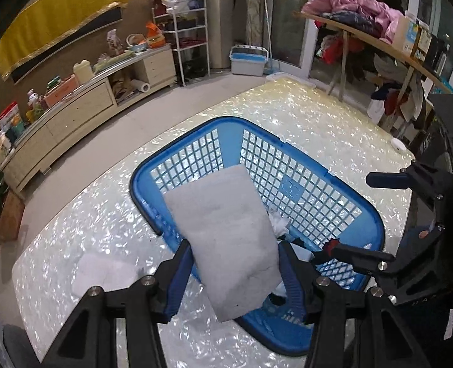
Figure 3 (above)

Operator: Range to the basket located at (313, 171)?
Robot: 21.1 centimetres
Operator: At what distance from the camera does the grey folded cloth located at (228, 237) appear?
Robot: 10.5 centimetres
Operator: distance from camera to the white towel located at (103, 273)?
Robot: 22.7 centimetres
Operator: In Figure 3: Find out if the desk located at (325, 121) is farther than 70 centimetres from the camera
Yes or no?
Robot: No
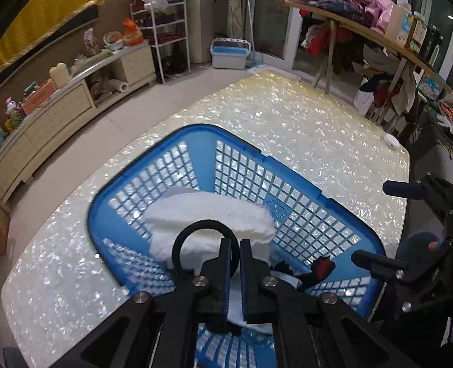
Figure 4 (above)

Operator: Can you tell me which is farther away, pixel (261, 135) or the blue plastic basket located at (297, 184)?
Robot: Pixel (261, 135)
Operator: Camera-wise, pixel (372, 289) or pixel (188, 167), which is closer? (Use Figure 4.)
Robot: Pixel (372, 289)
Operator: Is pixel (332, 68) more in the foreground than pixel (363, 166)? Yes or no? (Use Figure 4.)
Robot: No
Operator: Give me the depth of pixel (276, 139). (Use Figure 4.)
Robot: 39.4 centimetres
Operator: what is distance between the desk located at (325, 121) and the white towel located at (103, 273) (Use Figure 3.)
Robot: 62.2 centimetres
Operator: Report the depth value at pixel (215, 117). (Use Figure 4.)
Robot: 43.5 centimetres
